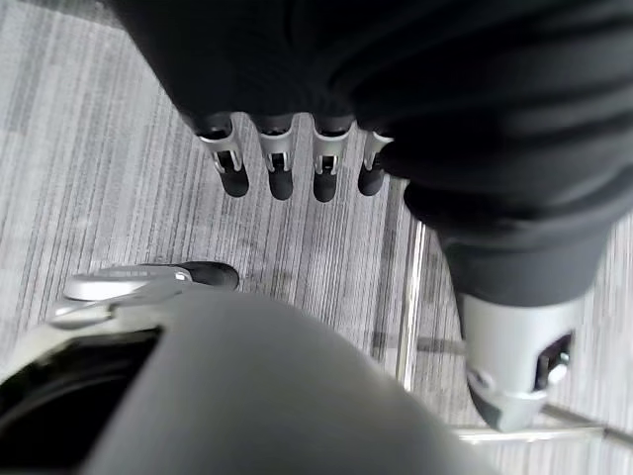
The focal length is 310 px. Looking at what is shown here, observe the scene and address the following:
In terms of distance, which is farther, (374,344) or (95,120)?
(374,344)

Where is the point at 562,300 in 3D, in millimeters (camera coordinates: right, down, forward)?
(48, 9, 62)

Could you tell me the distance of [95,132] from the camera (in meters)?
0.524

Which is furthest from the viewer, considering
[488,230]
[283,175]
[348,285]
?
[348,285]

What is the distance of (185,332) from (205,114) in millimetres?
71

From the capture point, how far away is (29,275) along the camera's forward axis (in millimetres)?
485

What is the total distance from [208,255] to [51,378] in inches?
18.77

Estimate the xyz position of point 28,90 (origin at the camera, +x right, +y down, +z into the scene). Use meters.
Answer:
(-0.478, -0.270, 0.498)

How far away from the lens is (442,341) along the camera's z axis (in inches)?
27.93

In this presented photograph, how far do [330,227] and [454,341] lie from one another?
0.397 meters

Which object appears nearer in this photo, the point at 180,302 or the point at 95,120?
the point at 180,302

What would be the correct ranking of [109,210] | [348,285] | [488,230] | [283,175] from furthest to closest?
1. [348,285]
2. [109,210]
3. [283,175]
4. [488,230]

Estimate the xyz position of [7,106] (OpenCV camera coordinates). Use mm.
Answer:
(-504, -240, 488)

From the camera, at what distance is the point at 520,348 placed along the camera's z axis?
73mm

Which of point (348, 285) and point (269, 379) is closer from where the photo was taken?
point (269, 379)

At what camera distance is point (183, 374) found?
0.091 m

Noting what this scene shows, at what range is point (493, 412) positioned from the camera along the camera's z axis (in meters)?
0.087

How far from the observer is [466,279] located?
2.73 inches

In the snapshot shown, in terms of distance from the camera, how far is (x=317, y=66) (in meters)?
0.065

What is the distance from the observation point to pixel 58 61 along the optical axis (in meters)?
0.513

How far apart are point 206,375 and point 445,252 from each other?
0.072 meters

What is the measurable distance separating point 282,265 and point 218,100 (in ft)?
1.704

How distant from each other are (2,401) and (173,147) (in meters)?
0.546
